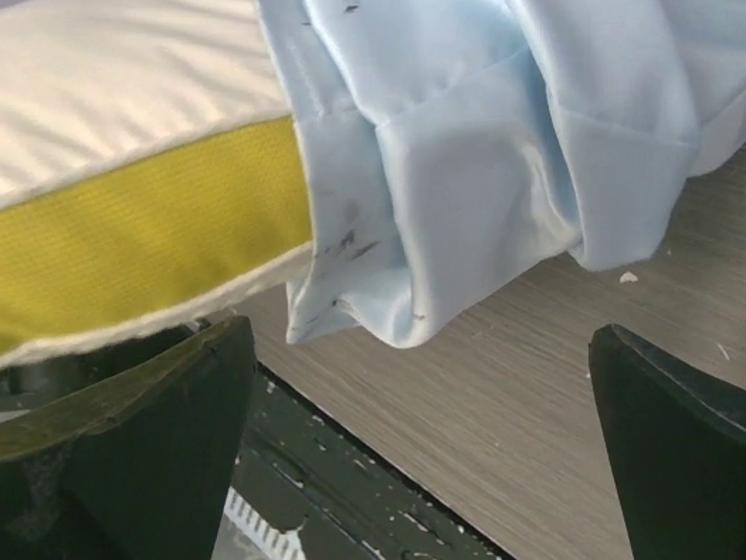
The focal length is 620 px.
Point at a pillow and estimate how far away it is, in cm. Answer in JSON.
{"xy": [51, 97], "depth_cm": 13.3}
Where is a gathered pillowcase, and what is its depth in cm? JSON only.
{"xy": [519, 84], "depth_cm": 16.1}
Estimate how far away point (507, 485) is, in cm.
39.3
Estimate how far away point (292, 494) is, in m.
0.483
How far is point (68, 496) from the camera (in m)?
0.073
